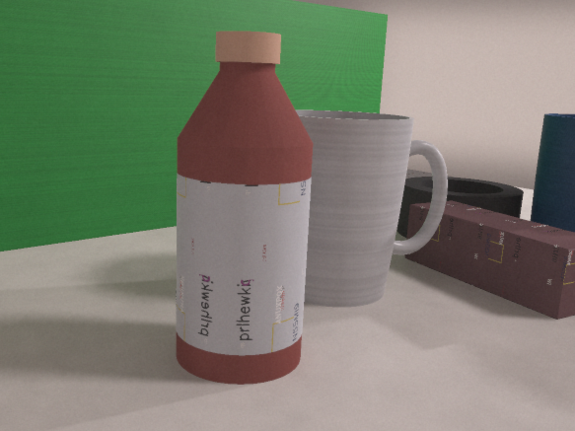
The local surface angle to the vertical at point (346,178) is 3°.
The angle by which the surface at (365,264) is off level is 84°.
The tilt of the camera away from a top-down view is 77°.
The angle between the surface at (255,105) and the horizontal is 59°.
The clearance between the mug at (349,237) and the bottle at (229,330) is 5 cm.
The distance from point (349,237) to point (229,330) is 12 cm.
